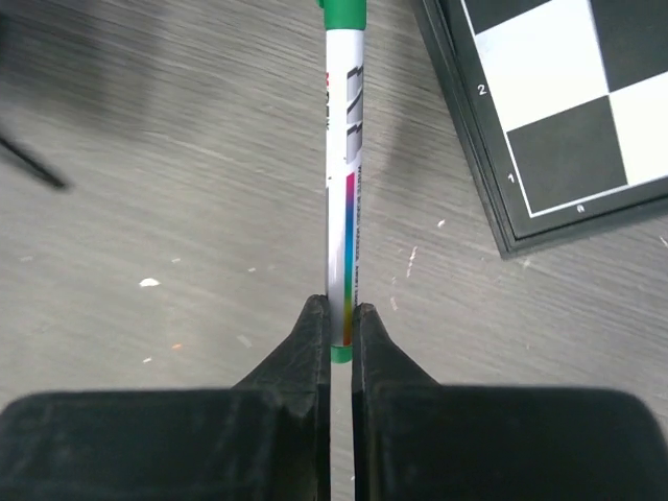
How far from the camera would you say the spot at 44,98 is? Roughly is fine. about 0.23 metres
How far from the camera would you say the green-ended marker @ 343,157 is? Roughly is fine. about 0.12 metres
How far from the camera would you say the spot at 128,57 is? Roughly is fine. about 0.21 metres
How far from the camera would you say the chessboard @ 639,104 is? Roughly is fine. about 0.15 metres
